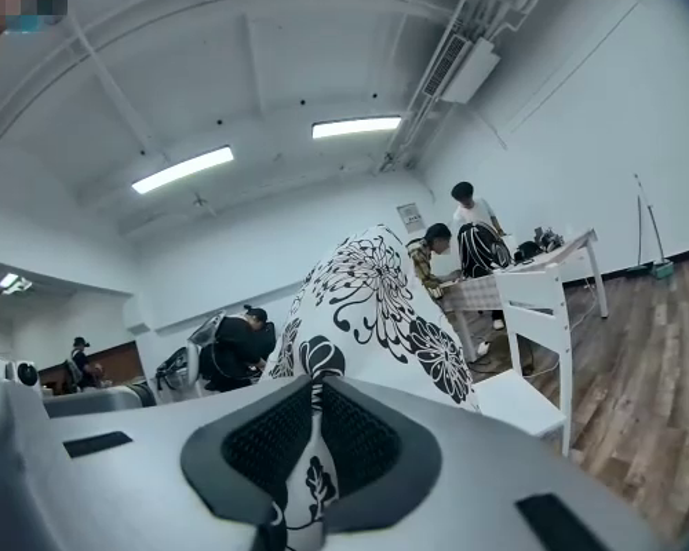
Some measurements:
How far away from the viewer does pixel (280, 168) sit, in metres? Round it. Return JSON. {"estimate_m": 3.0}
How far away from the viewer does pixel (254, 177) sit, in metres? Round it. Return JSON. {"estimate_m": 2.9}
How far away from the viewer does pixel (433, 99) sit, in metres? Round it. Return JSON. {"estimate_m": 2.4}
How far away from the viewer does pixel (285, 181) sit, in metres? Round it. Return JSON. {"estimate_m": 3.1}
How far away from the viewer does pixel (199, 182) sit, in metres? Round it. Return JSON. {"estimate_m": 2.4}
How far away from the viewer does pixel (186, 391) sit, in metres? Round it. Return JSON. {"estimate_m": 2.0}
